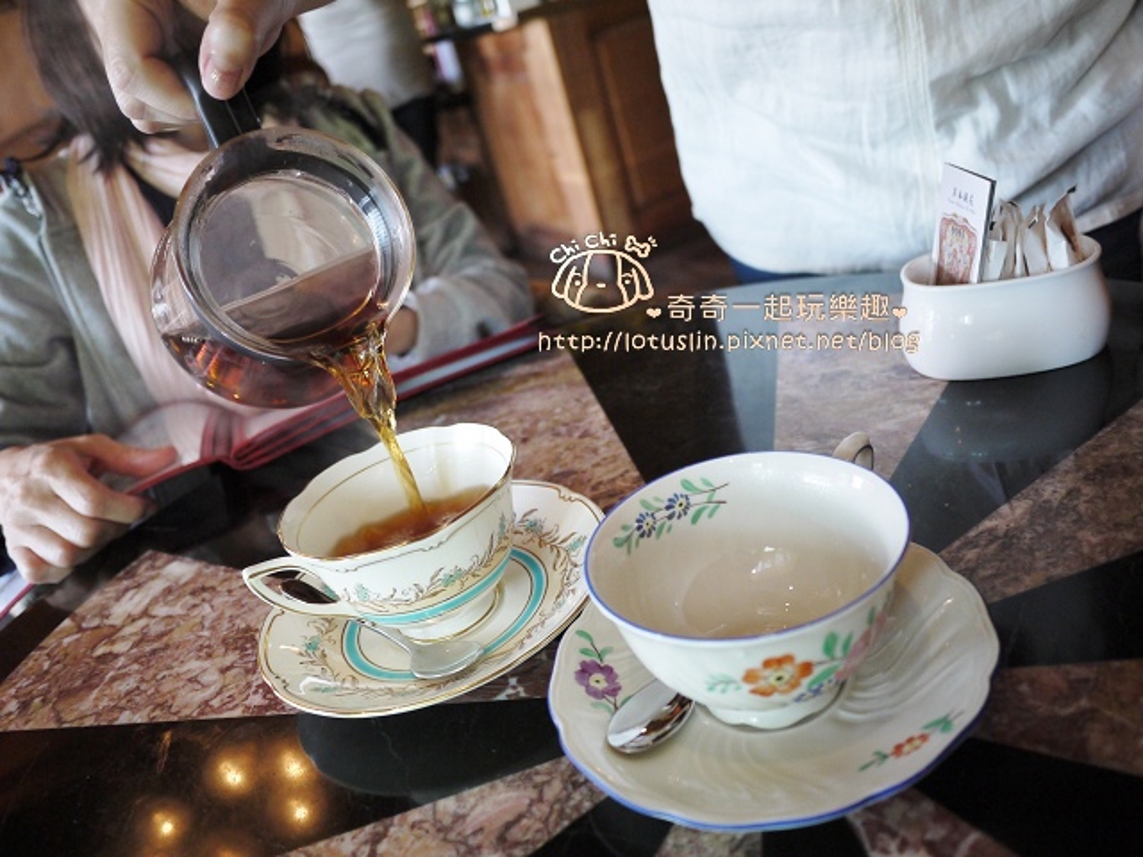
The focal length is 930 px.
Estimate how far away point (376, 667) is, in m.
0.377
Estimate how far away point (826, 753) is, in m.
0.299
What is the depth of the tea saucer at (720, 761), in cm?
31.0
